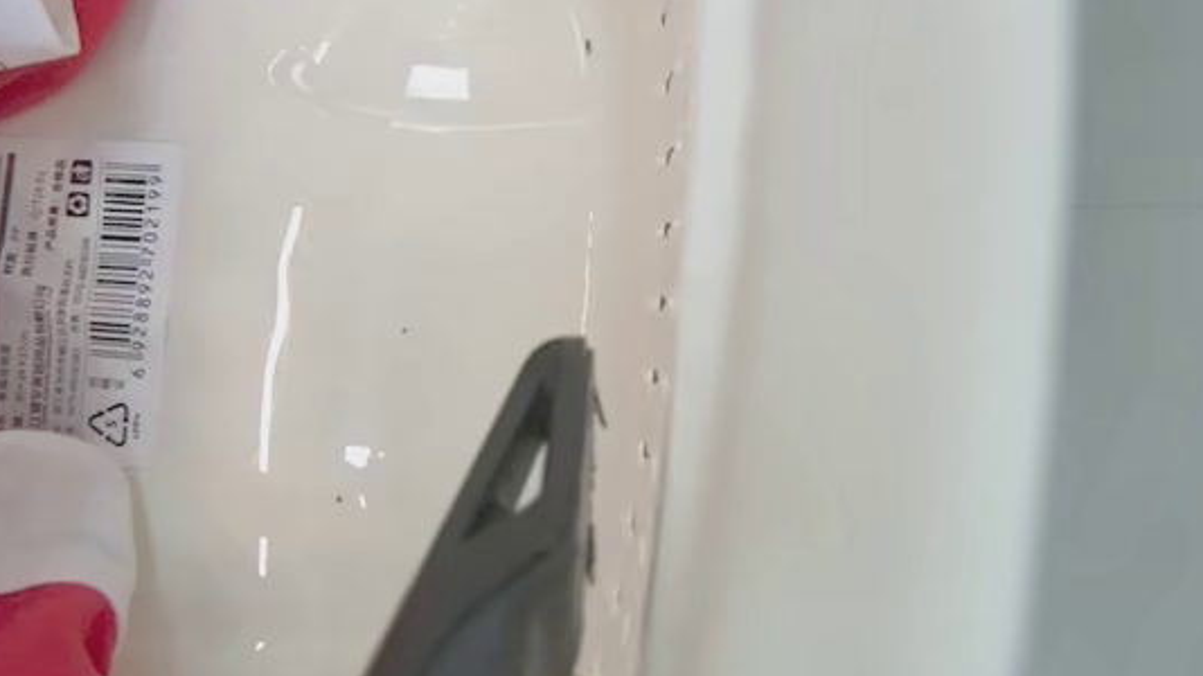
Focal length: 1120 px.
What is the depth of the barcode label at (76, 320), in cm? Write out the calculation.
Real size ≈ 4.8 cm
Edge pixels: (75, 435), (80, 146)
Size in pixels = √((80 − 75)² + (435 − 146)²) = 289 px
Distance = focal length × real size / size in pixels = 1120 × 4.8 / 289 = 18.6 cm
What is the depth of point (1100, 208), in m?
0.21
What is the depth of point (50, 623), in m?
0.16
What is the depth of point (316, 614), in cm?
18.4
